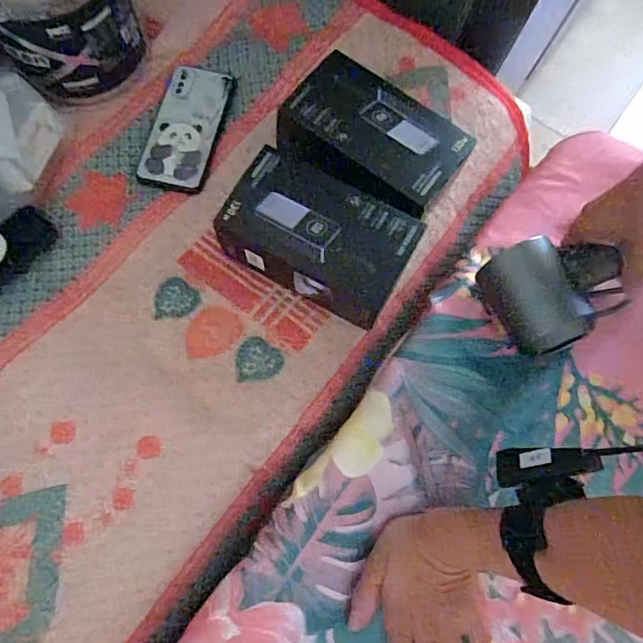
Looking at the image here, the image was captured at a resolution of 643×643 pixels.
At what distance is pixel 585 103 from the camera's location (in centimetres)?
161.9

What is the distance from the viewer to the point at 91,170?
571 millimetres

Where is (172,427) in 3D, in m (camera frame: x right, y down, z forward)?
(-0.142, 0.101, 0.482)

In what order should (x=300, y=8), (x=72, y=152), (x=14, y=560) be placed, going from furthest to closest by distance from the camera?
(x=300, y=8) > (x=72, y=152) > (x=14, y=560)

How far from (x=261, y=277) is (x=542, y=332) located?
0.920 ft

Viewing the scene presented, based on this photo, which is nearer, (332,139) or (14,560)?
(14,560)

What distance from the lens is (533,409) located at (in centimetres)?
50.1

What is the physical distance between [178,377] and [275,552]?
0.188 meters

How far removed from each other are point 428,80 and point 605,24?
4.176 feet

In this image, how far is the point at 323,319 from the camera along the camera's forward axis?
535 mm

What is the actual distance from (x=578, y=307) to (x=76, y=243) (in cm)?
50.6

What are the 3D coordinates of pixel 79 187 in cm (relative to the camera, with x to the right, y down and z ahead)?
(-26.9, -14.9, 56.0)

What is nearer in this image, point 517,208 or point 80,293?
point 80,293

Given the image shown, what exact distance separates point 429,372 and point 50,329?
379mm

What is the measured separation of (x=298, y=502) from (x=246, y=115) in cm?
44.1

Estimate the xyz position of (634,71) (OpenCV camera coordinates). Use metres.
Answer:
(0.918, -0.734, 1.577)

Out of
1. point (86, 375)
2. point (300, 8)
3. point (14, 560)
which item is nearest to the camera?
point (14, 560)

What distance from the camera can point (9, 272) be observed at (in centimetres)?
51.9

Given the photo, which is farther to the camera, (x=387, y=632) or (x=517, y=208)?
(x=517, y=208)

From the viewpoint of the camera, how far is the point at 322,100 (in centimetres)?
52.9

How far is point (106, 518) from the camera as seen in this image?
443 mm

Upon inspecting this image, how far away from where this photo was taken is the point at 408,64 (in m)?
0.642

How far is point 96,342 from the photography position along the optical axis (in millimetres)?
506
